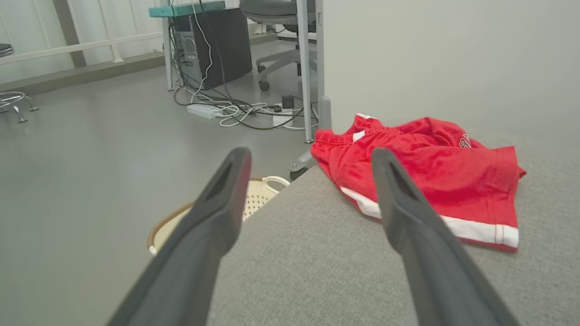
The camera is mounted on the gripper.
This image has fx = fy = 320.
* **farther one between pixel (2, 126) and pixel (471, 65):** pixel (2, 126)
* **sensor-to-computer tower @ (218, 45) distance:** 190 centimetres
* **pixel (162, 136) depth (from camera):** 151 centimetres
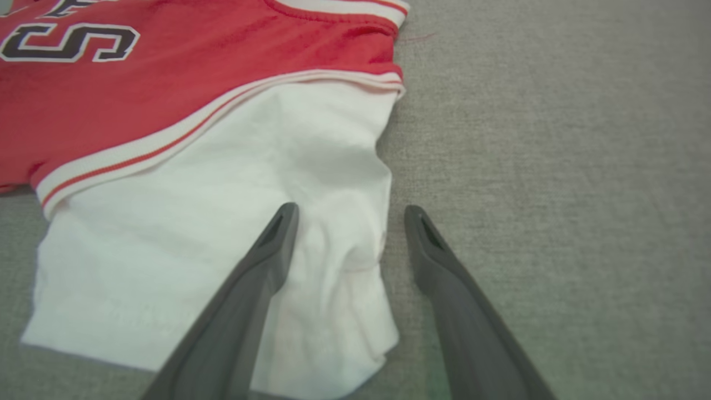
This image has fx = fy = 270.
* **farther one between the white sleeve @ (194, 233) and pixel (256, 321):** the white sleeve @ (194, 233)
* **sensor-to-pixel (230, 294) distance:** 7 centimetres
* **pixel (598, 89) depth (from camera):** 12 centimetres
